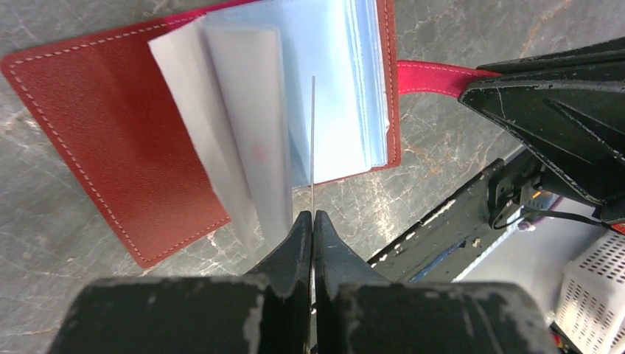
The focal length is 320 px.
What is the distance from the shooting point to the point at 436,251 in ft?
1.07

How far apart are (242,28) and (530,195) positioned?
375 mm

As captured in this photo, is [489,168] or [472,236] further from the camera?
[472,236]

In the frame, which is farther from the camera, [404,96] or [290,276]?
[404,96]

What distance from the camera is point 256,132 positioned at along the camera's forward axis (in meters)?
0.14

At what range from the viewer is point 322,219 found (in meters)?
0.13

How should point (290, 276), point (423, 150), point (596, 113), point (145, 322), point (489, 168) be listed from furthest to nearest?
point (489, 168)
point (423, 150)
point (596, 113)
point (290, 276)
point (145, 322)

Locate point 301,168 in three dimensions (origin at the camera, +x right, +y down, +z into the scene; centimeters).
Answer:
(-0.8, -0.5, 15.9)

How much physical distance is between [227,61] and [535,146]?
146 mm

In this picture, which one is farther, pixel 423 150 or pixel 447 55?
pixel 423 150

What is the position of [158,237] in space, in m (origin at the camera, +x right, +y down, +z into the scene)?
(-0.083, 0.031, 0.166)

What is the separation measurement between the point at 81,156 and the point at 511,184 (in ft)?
1.22

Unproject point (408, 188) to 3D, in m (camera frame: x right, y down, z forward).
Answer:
(0.076, 0.009, 0.265)

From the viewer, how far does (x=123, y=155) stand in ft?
0.47

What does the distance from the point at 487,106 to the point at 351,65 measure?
0.07 m

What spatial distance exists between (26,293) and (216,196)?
93 mm

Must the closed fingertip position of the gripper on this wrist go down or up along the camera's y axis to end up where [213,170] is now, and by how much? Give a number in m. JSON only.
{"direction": "up", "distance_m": 0.022}

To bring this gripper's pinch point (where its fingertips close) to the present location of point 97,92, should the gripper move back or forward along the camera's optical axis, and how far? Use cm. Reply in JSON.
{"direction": "back", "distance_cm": 1.9}

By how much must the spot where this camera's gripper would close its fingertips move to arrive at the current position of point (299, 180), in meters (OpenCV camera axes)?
(-0.007, -0.017, 0.012)

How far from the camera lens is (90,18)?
121mm

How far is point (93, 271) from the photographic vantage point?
0.511ft

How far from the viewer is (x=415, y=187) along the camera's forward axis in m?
0.27

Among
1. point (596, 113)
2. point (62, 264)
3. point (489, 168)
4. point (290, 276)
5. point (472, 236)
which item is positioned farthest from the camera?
point (472, 236)

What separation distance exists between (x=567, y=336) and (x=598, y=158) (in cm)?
73.6

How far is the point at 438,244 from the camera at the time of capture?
324 millimetres

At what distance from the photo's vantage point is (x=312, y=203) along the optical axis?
0.21 metres

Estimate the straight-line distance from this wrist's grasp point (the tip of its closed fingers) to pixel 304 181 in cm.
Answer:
2.2
